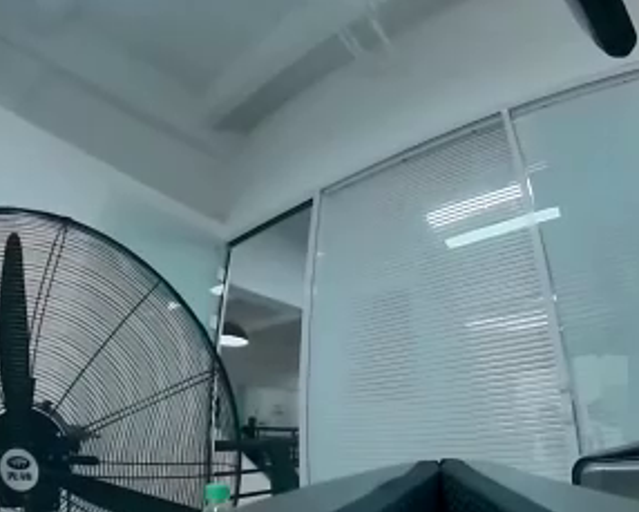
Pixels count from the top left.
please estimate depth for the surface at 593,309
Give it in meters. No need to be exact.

0.8 m.

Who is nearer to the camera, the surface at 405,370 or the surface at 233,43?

The surface at 405,370.

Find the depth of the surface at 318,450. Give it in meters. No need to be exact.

1.4 m.

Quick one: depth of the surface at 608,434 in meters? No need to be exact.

0.6 m.

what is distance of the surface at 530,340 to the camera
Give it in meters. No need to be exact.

0.9 m.

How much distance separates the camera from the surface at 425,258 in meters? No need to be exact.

1.4 m.

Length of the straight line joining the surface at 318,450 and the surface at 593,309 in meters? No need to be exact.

1.3 m.

